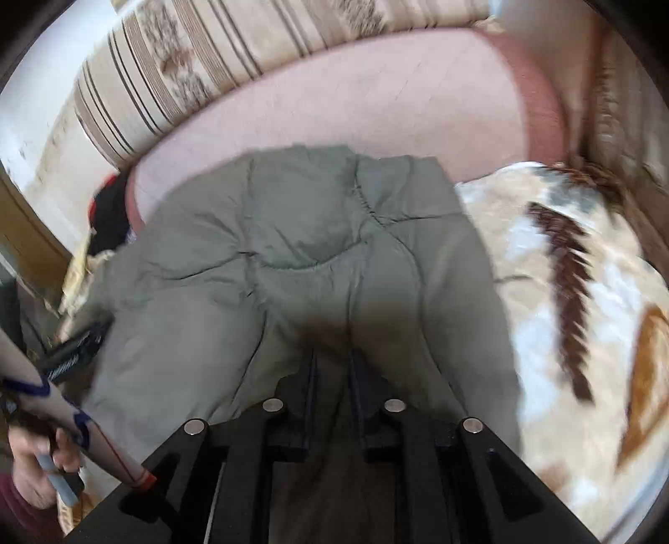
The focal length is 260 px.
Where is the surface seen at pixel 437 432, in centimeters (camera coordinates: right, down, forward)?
(3.4, 4.5, 6.7)

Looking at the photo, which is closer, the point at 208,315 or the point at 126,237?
the point at 208,315

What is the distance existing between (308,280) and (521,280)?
17.7cm

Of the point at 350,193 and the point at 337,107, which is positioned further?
the point at 337,107

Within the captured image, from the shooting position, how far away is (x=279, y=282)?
16.6 cm

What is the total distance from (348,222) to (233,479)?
0.552 feet

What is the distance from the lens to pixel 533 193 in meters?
0.210

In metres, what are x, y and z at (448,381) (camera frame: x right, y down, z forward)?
(0.059, 0.046, 0.112)

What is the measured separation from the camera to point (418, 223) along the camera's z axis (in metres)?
0.169

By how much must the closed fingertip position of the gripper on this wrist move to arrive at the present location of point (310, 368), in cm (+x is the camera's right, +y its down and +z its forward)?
(-0.9, -0.5, -2.9)

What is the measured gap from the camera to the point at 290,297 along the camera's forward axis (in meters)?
0.159

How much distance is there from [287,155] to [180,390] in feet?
0.689

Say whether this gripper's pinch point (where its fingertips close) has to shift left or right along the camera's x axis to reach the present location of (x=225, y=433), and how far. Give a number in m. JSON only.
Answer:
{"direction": "left", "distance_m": 0.034}

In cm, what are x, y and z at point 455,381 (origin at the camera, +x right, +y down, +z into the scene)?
(6.1, 4.5, 11.0)

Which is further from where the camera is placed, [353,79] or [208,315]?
[353,79]

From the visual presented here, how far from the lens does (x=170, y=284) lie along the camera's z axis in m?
0.177

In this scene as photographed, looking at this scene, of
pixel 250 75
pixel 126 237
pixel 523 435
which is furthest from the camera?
pixel 126 237

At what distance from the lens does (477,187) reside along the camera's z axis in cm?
26.0

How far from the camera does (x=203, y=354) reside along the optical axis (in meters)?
0.145

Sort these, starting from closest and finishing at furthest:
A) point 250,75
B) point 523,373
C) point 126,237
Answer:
1. point 523,373
2. point 250,75
3. point 126,237

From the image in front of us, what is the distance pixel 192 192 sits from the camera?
0.207m

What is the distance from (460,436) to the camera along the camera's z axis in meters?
0.061

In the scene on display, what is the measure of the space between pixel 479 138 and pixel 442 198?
0.549 ft

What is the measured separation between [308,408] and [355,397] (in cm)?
1.7

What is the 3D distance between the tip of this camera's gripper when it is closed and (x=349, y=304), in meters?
0.034

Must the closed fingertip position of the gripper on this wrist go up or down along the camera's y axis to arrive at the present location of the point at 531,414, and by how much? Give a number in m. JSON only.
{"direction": "down", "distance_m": 0.048}
